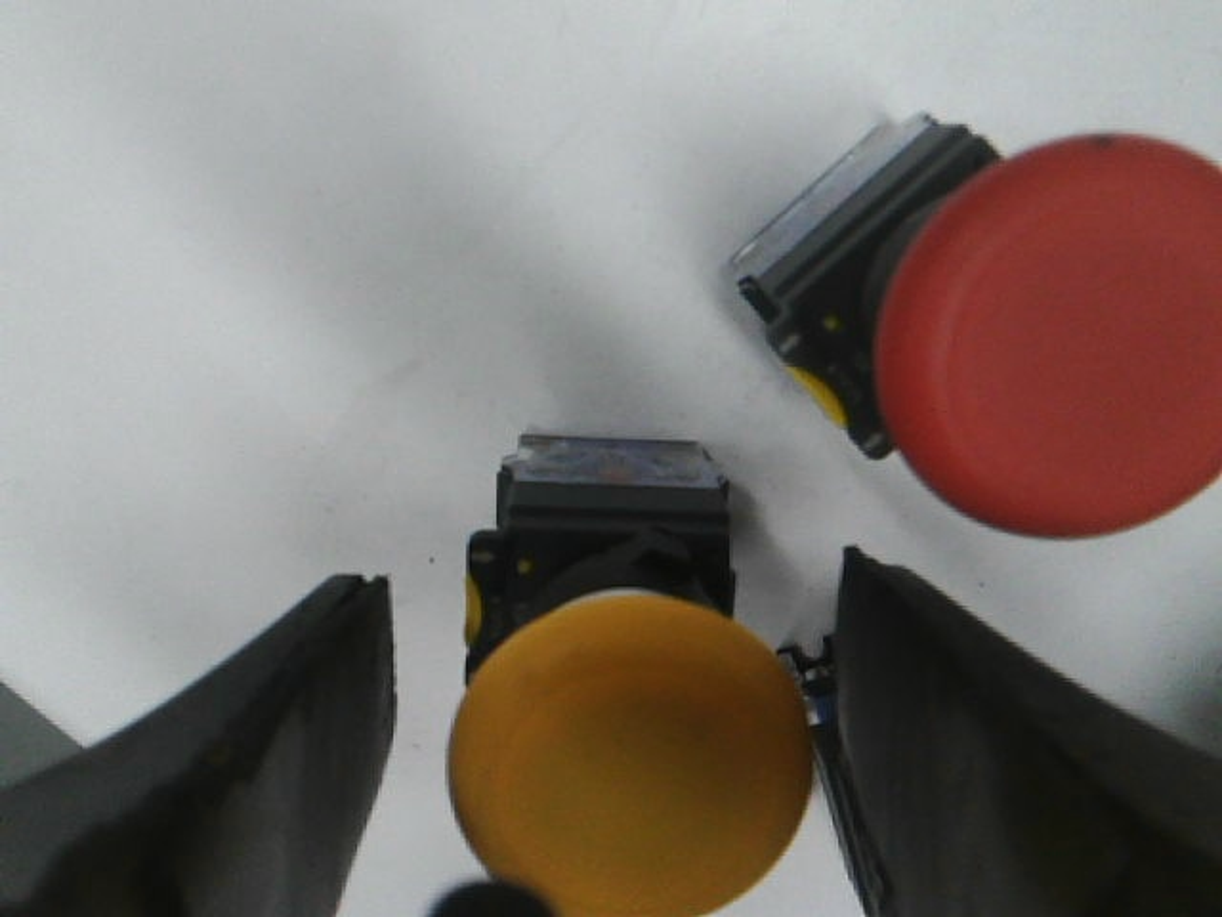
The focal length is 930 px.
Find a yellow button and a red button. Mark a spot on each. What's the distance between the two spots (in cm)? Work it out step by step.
Yellow button: pixel (631, 740), depth ~ 9.6 cm
Red button: pixel (1051, 342), depth ~ 8.5 cm
Offset in the image plane ~ 5.5 cm
Depth offset = 9.6 - 8.5 = 1.1 cm
Total distance = sqrt(offset in the image plane**2 + depth offset**2) = sqrt(5.5**2 + 1.1**2) = 5.6 cm
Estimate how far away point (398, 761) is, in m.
0.181
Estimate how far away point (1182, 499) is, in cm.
9.1
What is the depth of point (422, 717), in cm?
17.9
